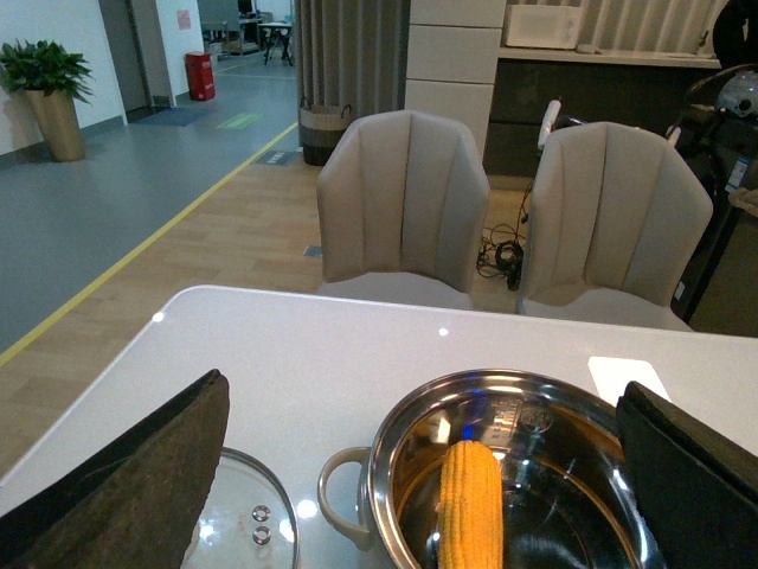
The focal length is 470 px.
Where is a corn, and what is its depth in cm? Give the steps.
Location: (470, 504)
Edge pixels: (437, 504), (502, 504)
Apparent size = 502 − 437 = 65 px
Physical size ≈ 5.0 cm
Distance = focal length × physical size ÷ apparent size = 470 × 5.0 ÷ 65 = 36.2 cm
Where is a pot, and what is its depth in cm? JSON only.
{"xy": [381, 480], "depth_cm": 34.4}
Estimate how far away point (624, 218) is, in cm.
128.5
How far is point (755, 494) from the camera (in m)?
0.068
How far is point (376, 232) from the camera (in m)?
1.441
